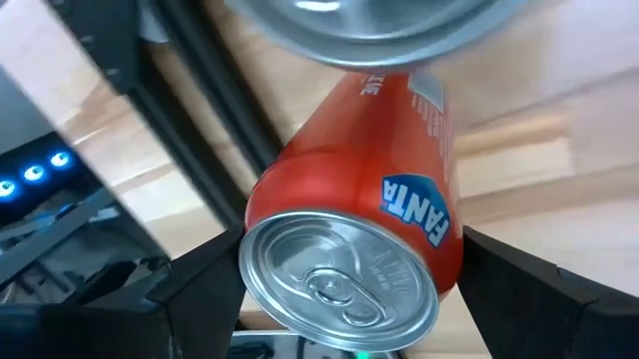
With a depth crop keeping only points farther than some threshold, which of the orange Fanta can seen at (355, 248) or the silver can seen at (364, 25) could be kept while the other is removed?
the orange Fanta can
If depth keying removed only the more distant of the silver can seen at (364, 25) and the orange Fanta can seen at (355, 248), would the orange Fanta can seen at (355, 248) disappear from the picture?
yes
